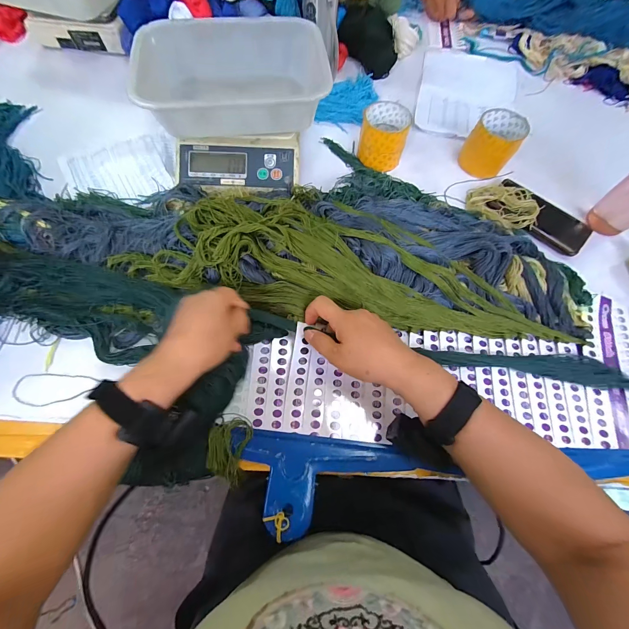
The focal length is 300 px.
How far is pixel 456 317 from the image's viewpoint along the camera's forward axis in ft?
1.38

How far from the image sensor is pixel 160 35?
0.45m

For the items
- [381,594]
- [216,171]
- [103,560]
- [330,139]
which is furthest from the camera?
[103,560]

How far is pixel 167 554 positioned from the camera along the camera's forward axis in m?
0.83

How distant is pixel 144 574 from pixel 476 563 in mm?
862

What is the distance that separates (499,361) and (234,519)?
1.460ft

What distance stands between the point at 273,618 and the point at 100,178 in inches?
25.12

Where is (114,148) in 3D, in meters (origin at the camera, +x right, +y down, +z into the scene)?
(-0.358, -0.297, 0.539)

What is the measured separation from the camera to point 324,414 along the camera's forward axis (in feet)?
1.26

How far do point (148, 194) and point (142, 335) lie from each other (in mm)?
258

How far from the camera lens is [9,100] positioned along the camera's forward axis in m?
0.59

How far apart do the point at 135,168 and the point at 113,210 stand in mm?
99

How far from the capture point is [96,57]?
65.7cm

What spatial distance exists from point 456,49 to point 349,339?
2.746 feet

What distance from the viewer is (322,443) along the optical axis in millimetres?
366

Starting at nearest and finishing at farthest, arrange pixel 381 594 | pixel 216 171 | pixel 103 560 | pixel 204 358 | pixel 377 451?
pixel 381 594 → pixel 204 358 → pixel 377 451 → pixel 216 171 → pixel 103 560

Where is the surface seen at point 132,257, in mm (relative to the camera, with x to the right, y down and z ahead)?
(-253, -79, 418)

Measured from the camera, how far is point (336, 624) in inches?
7.74

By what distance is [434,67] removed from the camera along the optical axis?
0.69 m

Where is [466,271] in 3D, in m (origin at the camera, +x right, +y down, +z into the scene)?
(0.216, -0.061, 0.426)

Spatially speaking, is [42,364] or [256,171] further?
[256,171]

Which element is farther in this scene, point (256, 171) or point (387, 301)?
point (256, 171)
